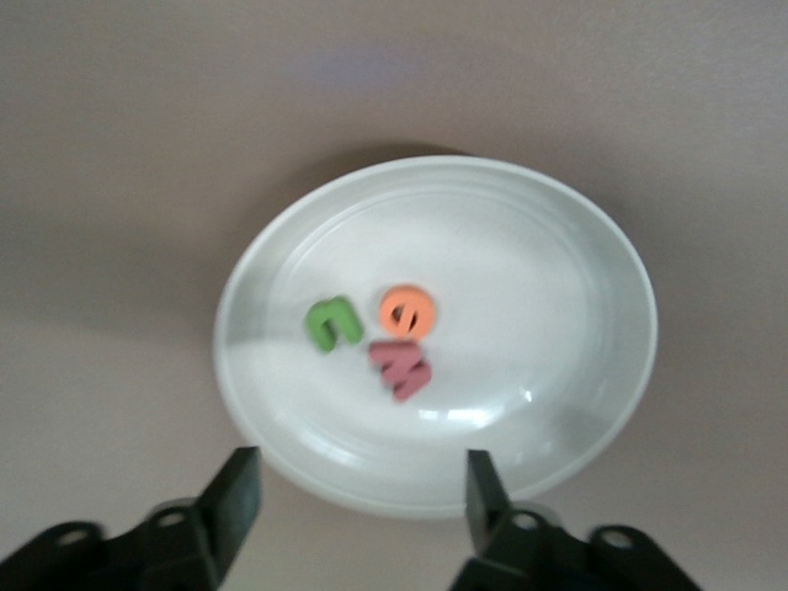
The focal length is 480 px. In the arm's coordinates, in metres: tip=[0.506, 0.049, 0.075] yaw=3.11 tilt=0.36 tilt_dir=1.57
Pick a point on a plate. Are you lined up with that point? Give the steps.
Plate: pixel (539, 345)
Where the gripper would land: (371, 347)
Gap right in the picture ≈ 0.084 m
Gap up in the picture ≈ -0.002 m
Picture right, in the arm's axes = (cos(yaw), sin(yaw)) = (cos(3.11), sin(3.11)) = (-1.000, 0.032)
Picture up, in the arm's axes = (-sin(yaw), cos(yaw)) = (-0.032, -1.000)
Move = gap right × picture right + gap up × picture up = 0.084 × (-1.000, 0.032) + (-0.002) × (-0.032, -1.000) = (-0.084, 0.005) m
Target = tip + move = (0.506, 0.049) + (-0.084, 0.005) = (0.422, 0.054) m
Length of the move = √((-0.084)² + 0.005²) = 0.084 m
Lined up (within 0.02 m)? 0.084 ≥ 0.02, so no
